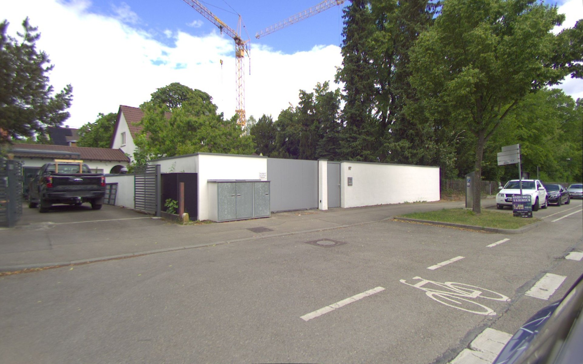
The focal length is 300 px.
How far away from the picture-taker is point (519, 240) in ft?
24.7

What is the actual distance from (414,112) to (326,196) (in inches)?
202

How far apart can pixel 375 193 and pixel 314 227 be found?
8.03 m

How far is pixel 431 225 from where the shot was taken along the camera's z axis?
981 centimetres

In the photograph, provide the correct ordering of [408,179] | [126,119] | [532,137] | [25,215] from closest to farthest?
[25,215]
[408,179]
[126,119]
[532,137]

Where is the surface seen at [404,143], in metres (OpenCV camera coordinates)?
(7.55, -2.15, 19.43)

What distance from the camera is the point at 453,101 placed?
1090cm

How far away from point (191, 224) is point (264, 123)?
2905 cm

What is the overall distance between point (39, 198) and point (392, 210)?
1383 centimetres

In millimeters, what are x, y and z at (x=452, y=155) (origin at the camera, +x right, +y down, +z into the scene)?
(11812, -1617, 21582)

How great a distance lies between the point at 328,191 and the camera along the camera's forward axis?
13.8m

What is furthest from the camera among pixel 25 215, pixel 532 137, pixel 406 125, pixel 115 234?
pixel 532 137

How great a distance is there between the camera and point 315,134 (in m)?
29.2

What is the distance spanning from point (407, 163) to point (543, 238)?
10.6 metres

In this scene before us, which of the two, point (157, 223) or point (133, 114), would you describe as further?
point (133, 114)

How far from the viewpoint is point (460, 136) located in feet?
68.6

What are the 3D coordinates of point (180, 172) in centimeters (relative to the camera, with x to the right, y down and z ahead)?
(-337, -20, 949)

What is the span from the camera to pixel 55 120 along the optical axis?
29.1ft

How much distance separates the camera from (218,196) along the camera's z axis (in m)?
9.52

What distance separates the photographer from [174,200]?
930 cm

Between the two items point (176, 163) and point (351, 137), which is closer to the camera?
point (176, 163)

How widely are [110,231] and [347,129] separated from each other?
17.9 metres

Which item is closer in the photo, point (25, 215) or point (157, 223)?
point (157, 223)
